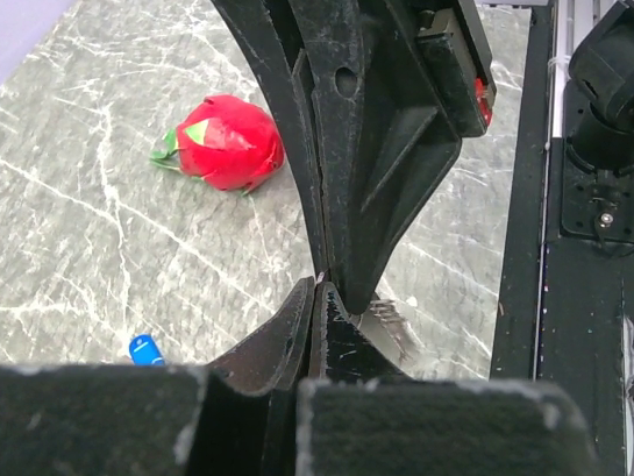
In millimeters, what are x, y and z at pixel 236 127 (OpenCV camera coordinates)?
(-73, -102, 422)

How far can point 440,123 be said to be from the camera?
0.541ft

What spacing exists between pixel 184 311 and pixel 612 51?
42.0 cm

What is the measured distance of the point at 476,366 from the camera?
1.202ft

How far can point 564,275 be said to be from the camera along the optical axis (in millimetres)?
389

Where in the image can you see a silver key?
(387, 331)

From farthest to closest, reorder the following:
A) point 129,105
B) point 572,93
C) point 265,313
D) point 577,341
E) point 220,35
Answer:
1. point 220,35
2. point 129,105
3. point 572,93
4. point 265,313
5. point 577,341

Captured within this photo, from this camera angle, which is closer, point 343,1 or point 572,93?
point 343,1

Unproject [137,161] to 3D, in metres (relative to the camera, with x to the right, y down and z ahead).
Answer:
(-0.212, -0.091, 0.547)

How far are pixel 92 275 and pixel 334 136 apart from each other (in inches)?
16.35

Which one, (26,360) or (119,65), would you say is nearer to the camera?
(26,360)

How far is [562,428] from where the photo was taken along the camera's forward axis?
0.031m

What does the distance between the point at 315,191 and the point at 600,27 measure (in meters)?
0.321

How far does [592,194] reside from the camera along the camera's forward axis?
41.2 centimetres

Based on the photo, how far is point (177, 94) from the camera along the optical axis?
595 millimetres

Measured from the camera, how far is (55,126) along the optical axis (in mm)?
603

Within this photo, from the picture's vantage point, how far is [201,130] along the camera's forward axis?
0.420 meters

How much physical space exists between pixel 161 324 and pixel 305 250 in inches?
6.01
